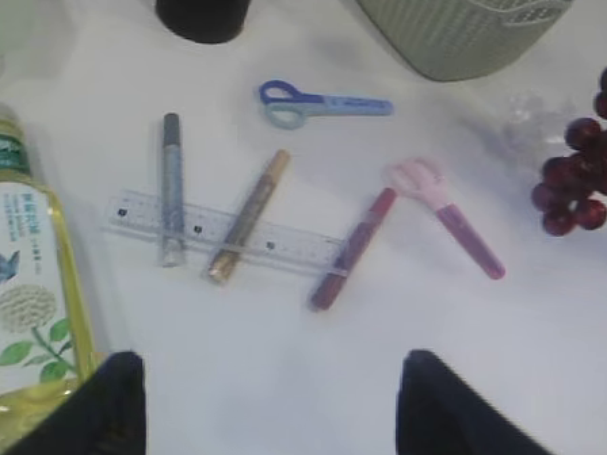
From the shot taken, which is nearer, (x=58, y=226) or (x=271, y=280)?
(x=58, y=226)

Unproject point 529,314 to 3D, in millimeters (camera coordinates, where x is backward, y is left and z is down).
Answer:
(-506, -165, 64)

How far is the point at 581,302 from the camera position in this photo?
0.531 metres

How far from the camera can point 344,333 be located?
44.2 cm

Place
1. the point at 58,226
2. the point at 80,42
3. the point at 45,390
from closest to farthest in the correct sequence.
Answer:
1. the point at 45,390
2. the point at 58,226
3. the point at 80,42

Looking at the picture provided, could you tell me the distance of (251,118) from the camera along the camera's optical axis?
1.749ft

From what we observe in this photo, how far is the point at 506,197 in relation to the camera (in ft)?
1.887

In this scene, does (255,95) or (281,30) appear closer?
(255,95)

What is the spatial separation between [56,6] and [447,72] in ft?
1.159

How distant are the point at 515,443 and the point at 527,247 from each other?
19.06 inches

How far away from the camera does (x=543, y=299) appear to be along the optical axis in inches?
20.42

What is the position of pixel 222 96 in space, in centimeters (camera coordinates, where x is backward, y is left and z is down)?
(-53.7, 6.6, -10.6)

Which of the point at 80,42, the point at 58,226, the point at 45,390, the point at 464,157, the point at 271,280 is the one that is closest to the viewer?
the point at 45,390

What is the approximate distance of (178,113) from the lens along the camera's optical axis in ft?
1.674

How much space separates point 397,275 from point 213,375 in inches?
6.37

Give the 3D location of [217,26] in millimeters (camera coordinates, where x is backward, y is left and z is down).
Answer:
(-556, 72, -169)

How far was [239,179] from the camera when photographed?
0.491 m

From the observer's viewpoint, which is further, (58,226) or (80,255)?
(80,255)

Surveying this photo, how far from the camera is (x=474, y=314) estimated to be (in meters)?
0.488

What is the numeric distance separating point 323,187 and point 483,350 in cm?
16.4

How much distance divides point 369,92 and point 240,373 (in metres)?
0.304

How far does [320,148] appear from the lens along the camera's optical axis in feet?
1.768

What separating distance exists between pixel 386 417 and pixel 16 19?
38.8 centimetres
